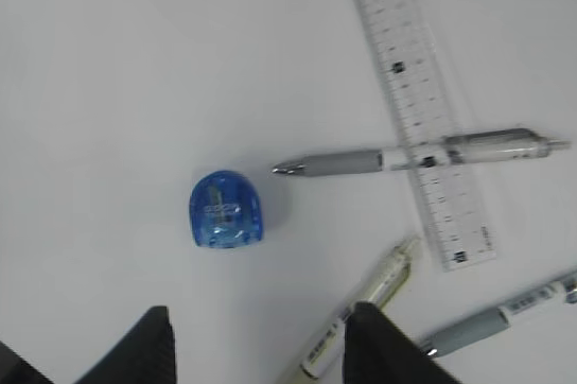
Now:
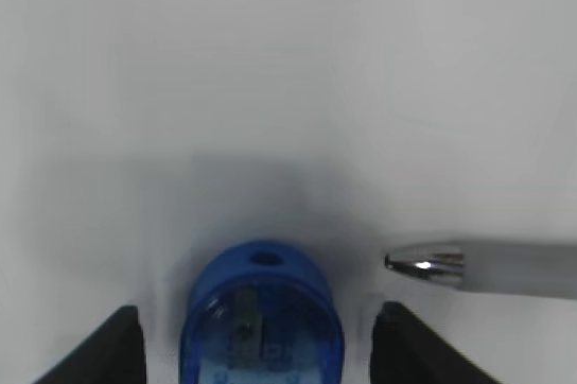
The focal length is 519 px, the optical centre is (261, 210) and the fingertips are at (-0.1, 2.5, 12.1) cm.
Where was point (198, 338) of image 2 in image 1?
[198, 210]
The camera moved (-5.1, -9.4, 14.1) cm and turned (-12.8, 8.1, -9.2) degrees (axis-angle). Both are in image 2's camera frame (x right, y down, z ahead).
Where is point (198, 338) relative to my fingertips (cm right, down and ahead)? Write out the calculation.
In image 1: (198, 210)
Lens distortion: small
Corrected for the turn = (198, 210) rotated by (12.8, -8.1, 9.2) degrees = (129, 74)
Parallax in y = 74 − 338 = -264 px
Pixels from centre = 74 − 210 = -136 px
Depth = (focal length × move down − pixels from centre × move ahead) / parallax = (519 × (-9.4) − (-136) × 14.1) / (-264) = (-4878.6 − (-1917.6)) / (-264) = -2961 / (-264) = 11.2 cm
Right of the camera = (x − centre x) × depth / focal length = (198 − 261) × 11.2 / 519 = -1.4 cm
Down from the camera = (y − centre y) × depth / focal length = (338 − 210) × 11.2 / 519 = 2.8 cm
From the fingertips = (right, down, depth) − fingertips = (-1.4, 2.8, 11.2) − (-0.1, 2.5, 12.1) = (-1.3, 0.3, -0.9) cm
Would closing now pinch that exact spot? yes
